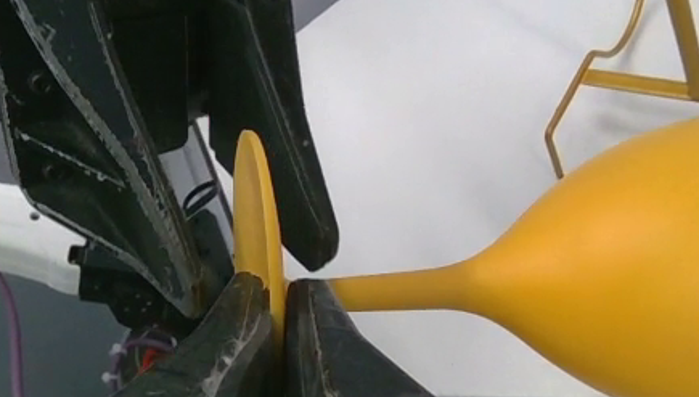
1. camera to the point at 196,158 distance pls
67.4 cm.
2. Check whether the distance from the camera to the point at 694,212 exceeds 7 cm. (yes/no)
Yes.
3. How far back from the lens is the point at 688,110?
47.5 cm.
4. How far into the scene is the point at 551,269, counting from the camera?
15.4 cm.
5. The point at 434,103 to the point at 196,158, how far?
24.1 cm.
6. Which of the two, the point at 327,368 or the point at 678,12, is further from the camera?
The point at 678,12.
